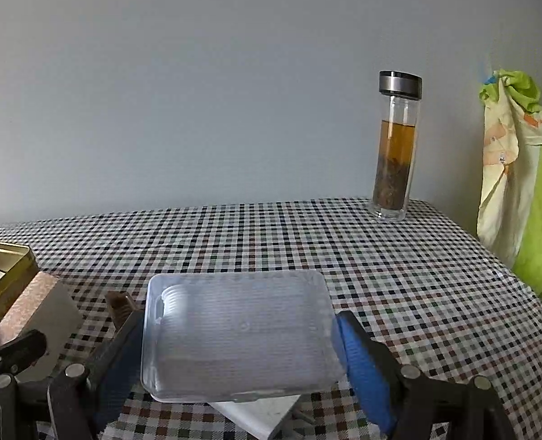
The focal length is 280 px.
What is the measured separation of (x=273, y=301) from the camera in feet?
0.348

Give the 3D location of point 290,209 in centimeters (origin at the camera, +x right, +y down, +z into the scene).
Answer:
(2.7, -1.4, 38.1)

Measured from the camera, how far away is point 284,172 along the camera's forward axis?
1.334ft

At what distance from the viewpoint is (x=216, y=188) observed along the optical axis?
15.98 inches

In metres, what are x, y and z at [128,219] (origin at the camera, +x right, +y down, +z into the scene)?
(-0.199, -0.002, 0.353)

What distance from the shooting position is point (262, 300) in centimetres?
10.6

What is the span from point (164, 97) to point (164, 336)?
0.346m

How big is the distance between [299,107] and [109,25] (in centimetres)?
30.3

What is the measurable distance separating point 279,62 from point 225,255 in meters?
0.263

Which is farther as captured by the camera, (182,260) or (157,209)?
(157,209)

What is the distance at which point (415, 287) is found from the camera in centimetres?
23.3

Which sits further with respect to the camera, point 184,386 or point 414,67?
point 414,67

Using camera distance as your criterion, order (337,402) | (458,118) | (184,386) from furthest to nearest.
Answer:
(458,118)
(337,402)
(184,386)

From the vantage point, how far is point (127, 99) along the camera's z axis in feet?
1.089

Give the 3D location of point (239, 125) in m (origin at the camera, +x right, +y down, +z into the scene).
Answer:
(-0.041, -0.132, 0.369)

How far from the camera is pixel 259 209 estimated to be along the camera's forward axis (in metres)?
0.380

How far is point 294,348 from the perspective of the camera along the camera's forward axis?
92 mm

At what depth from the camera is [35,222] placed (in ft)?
1.183

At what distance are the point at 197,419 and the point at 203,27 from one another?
0.413 metres

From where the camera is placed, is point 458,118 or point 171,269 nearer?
point 171,269

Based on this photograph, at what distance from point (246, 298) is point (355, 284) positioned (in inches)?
6.25

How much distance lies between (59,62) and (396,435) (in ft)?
1.693

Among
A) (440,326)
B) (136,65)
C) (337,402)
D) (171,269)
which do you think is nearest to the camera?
(337,402)
